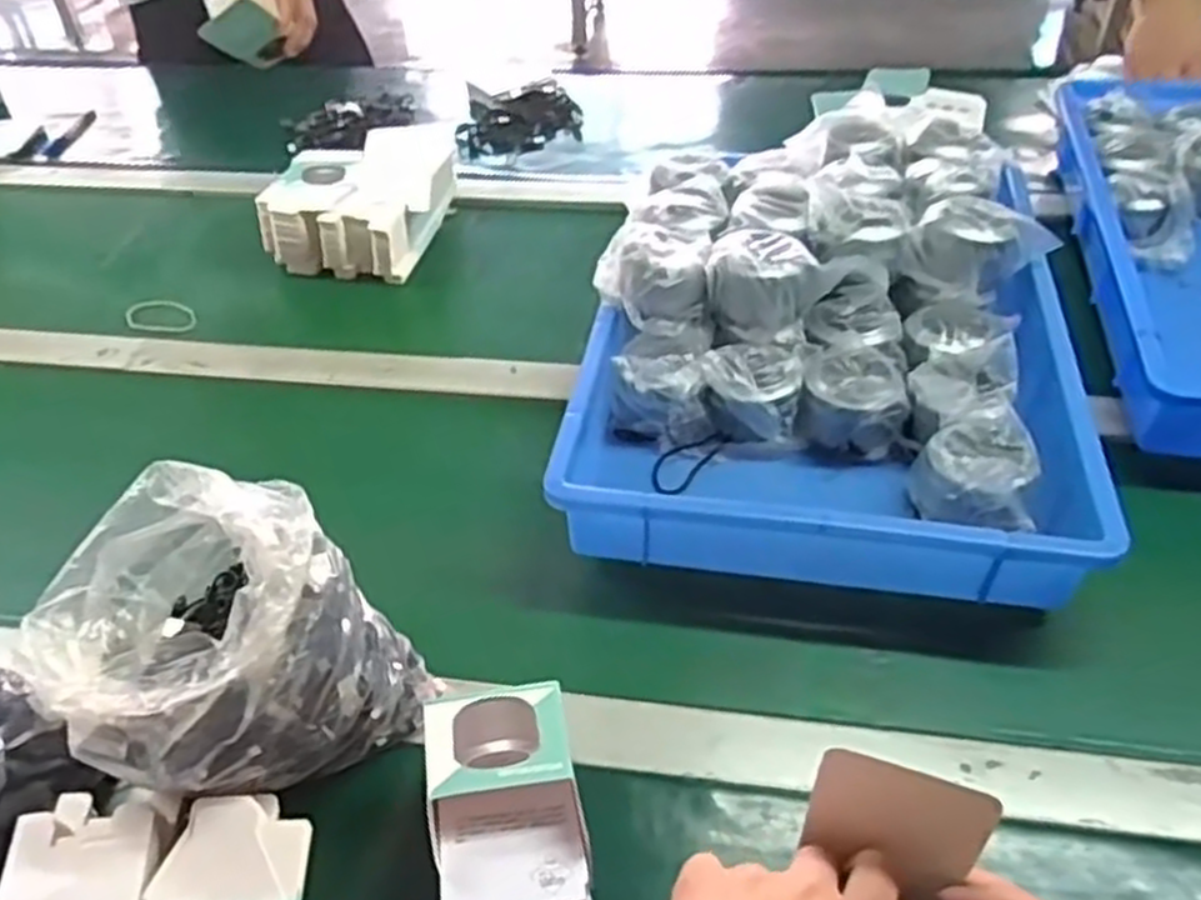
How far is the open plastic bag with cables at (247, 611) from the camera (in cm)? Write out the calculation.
Edges: (137, 477), (346, 770)
Actual size ≈ 20.6 cm
Apparent size = √((346 - 137)² + (770 - 477)²) = 360 px
Focal length ≈ 960 px
Distance from the camera = focal length × actual size / apparent size = 960 × 20.6 / 360 = 54.9 cm
